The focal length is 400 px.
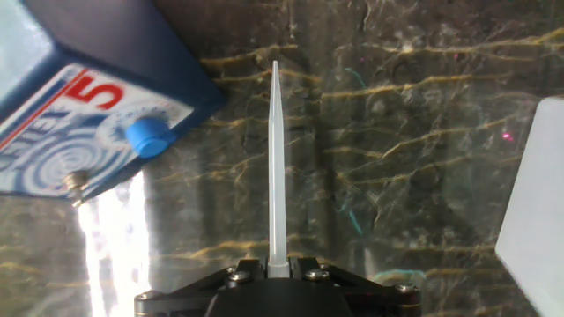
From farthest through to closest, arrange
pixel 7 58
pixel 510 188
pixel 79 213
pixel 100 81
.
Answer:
pixel 79 213
pixel 510 188
pixel 100 81
pixel 7 58

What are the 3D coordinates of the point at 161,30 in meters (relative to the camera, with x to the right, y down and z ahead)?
(-0.082, -0.083, 0.268)

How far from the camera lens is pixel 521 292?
0.303 m

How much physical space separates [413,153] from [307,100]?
86mm

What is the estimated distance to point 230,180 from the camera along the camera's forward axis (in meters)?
0.313

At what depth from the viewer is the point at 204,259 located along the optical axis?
1.091 ft

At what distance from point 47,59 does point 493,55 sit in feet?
0.850

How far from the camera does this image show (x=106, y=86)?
19.7 cm

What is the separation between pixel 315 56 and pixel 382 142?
3.09 inches

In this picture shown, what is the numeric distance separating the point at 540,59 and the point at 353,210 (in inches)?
6.40

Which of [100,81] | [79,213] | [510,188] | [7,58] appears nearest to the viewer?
[7,58]

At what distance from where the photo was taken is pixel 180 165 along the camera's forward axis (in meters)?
0.316

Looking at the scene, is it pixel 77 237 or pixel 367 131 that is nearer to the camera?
pixel 367 131

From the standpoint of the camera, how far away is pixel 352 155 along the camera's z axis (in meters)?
0.296

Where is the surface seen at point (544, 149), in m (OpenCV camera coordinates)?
(0.163, -0.003, 0.251)

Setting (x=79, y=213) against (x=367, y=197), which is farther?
(x=79, y=213)

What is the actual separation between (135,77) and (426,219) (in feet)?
0.736

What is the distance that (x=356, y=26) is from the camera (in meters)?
0.274

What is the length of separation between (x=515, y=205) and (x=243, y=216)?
0.197 metres

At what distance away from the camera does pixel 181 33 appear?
0.291 m

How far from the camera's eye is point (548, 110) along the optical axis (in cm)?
25.5

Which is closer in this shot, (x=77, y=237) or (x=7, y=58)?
(x=7, y=58)

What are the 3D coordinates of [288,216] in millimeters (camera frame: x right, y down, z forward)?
(3, 49, 314)
